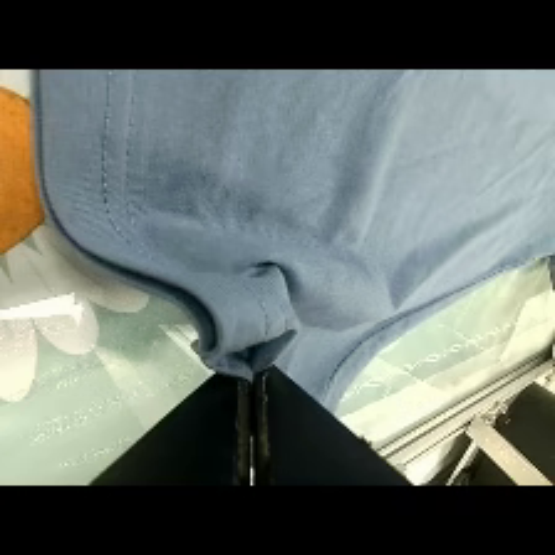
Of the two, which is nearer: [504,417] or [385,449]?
[385,449]

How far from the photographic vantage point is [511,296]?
1.441 feet

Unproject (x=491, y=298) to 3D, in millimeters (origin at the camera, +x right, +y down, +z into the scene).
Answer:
(160, 8, 409)

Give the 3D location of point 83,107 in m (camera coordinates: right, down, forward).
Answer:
(-0.038, -0.039, 0.130)

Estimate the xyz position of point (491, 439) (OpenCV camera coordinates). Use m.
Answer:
(0.216, 0.141, 0.551)

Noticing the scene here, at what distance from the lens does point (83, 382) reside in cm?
17.2

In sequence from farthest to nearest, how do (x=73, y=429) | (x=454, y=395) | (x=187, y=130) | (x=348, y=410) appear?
1. (x=454, y=395)
2. (x=348, y=410)
3. (x=73, y=429)
4. (x=187, y=130)

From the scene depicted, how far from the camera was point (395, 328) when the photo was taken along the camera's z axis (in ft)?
1.016

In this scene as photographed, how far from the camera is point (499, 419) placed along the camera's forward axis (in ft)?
1.889

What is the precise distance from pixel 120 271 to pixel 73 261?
1.2 centimetres

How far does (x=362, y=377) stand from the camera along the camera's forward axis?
0.321 m

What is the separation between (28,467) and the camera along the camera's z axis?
17.4cm

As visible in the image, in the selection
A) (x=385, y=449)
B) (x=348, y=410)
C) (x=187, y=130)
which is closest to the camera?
(x=187, y=130)

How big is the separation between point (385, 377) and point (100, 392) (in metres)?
0.206

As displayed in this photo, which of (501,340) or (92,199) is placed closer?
(92,199)

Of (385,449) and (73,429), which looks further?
(385,449)

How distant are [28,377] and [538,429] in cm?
52.8

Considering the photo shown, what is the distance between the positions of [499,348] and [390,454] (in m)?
0.141

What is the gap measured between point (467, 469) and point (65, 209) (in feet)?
1.810

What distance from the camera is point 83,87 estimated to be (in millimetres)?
128

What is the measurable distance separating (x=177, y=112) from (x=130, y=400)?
93 mm

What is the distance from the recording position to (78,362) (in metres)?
0.167

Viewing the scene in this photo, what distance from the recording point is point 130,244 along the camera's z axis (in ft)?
0.503
